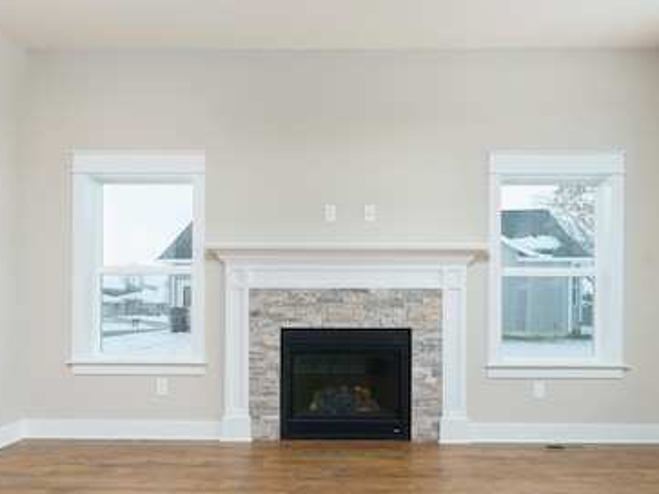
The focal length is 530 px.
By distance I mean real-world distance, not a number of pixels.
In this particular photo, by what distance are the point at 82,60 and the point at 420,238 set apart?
287cm

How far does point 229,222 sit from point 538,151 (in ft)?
7.79

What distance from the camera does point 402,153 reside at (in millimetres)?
4045

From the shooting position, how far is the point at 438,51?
13.4 ft

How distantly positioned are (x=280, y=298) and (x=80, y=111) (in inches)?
81.4

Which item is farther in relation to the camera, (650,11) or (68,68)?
(68,68)

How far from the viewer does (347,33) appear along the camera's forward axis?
3.88 m

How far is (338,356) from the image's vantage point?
4038 millimetres

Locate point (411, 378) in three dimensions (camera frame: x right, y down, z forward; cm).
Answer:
(62, 100, 388)

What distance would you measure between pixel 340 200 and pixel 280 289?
0.81m

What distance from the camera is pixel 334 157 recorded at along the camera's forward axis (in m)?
4.06

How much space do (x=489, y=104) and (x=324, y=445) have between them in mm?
2804

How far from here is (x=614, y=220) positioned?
3.93m

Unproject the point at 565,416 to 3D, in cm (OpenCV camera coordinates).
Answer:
(178, 128, 379)

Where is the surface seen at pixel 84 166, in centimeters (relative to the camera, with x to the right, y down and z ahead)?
(-184, -59, 415)

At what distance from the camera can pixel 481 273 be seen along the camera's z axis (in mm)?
3944

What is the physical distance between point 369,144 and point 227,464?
248 centimetres

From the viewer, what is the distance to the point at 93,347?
13.5 ft

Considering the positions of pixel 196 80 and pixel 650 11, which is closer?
pixel 650 11

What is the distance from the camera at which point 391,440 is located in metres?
3.79
